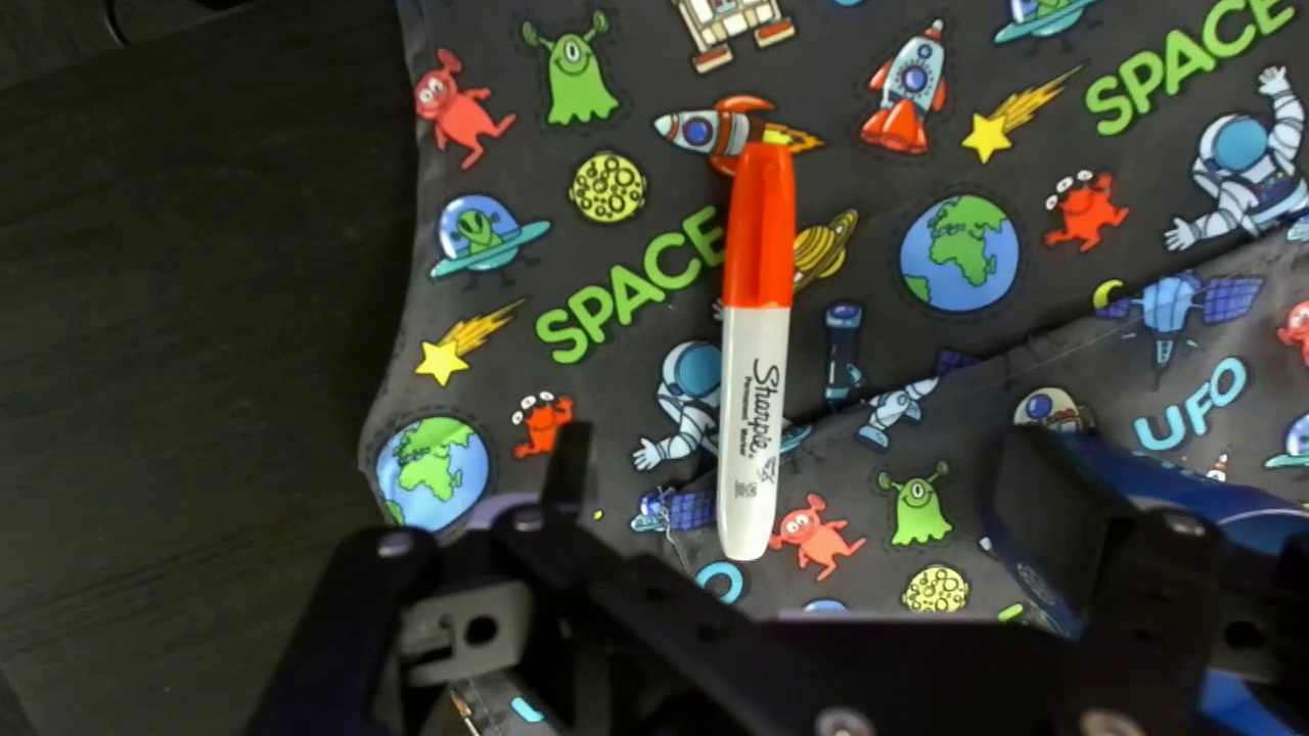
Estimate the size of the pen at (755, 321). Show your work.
Actual span ≈ 13.8 cm
Endpoints: (742, 560), (766, 143)
Span in the image = √((766 - 742)² + (560 - 143)²) = 418 px
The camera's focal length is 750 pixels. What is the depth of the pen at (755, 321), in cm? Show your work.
Distance = focal length × actual span / span in the image = 750 × 13.8 / 418 = 24.8 cm
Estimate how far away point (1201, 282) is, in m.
0.252
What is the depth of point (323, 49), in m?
0.227
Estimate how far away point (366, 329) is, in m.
0.246
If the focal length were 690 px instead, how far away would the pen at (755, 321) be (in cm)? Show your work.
Distance = focal length × actual span / span in the image = 690 × 13.8 / 418 = 22.8 cm
